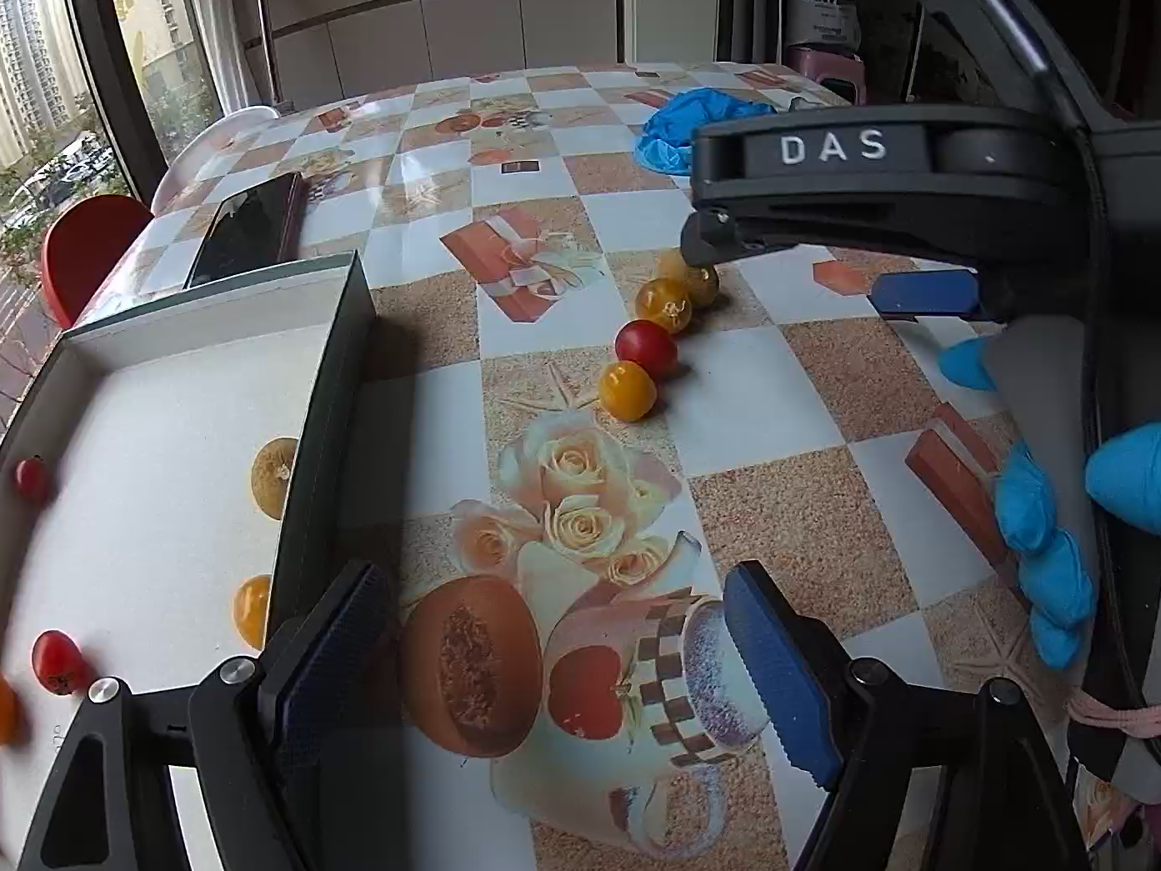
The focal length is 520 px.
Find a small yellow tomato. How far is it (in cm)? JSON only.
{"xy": [629, 394], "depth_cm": 17.2}
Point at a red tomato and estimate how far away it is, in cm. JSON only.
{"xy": [643, 342], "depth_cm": 18.1}
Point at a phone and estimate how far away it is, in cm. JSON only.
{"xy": [254, 232], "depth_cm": 28.4}
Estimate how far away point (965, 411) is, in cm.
17.6
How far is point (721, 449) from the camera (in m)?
0.17
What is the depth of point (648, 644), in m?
0.13
